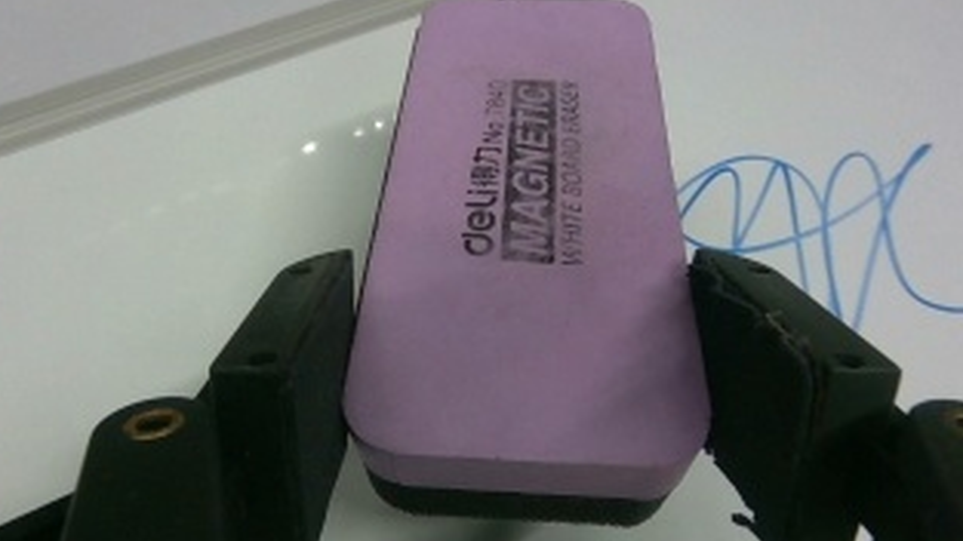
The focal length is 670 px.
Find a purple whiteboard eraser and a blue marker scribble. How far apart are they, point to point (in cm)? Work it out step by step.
Purple whiteboard eraser: at (527, 391), depth ≈ 8.6 cm
Blue marker scribble: at (767, 185), depth ≈ 19.3 cm
Difference in the image plane ≈ 9.1 cm
Depth difference = 19.3 - 8.6 = 10.7 cm
Total distance = √(difference in the image plane² + depth difference²) = √(9.1² + 10.7²) = 14.0 cm
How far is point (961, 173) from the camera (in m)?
0.20
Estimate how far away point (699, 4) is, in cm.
23.9
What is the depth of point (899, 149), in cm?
20.6
